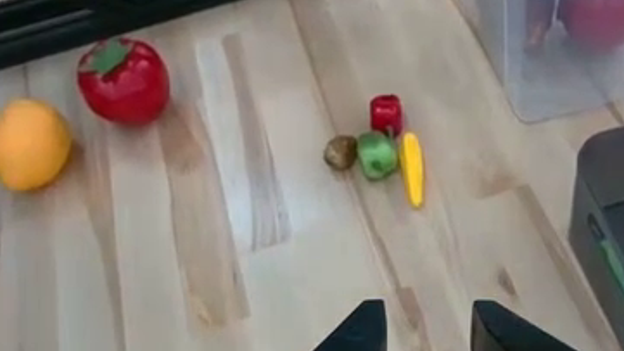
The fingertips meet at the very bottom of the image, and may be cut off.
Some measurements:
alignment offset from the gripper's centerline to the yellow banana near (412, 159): 0.7 centimetres right; 3.9 centimetres down
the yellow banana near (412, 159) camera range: 41.8 centimetres
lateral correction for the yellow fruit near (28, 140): left
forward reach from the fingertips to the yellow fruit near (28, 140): 32.5 centimetres
